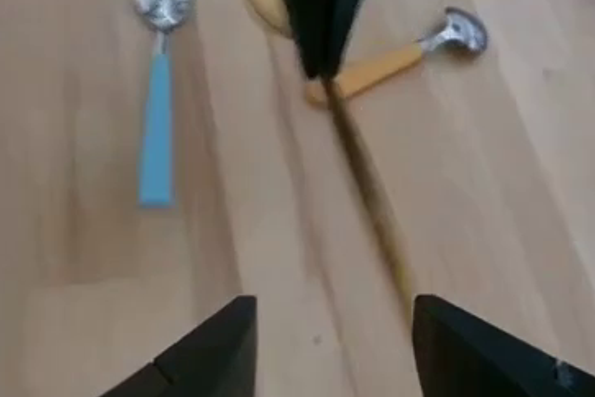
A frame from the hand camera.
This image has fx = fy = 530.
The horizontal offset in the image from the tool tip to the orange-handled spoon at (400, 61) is 64 millimeters right.
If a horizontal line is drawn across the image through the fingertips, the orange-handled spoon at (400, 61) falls above it.
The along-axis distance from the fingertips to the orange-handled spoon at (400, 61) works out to 270 millimeters.
